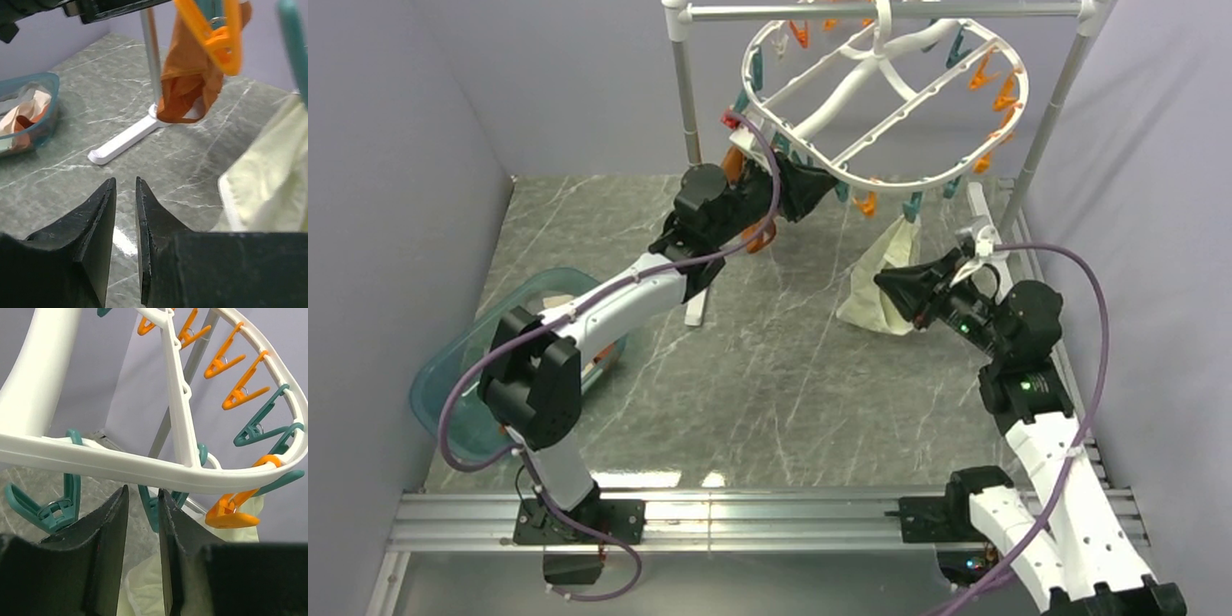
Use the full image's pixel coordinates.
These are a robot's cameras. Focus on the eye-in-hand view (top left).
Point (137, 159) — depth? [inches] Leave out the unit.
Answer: 22.0
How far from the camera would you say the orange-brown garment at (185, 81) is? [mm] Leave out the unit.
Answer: 392
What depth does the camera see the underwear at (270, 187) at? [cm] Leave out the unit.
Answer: 15.3
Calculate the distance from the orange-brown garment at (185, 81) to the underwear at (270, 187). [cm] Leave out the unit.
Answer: 26.7
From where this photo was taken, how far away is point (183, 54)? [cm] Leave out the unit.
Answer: 35.1
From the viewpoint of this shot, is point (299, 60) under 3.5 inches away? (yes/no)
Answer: no
